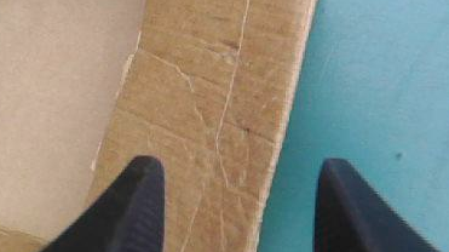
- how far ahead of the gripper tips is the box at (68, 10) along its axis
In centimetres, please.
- 22.1 centimetres
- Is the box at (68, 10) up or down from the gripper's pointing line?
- Down
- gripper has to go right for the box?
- No
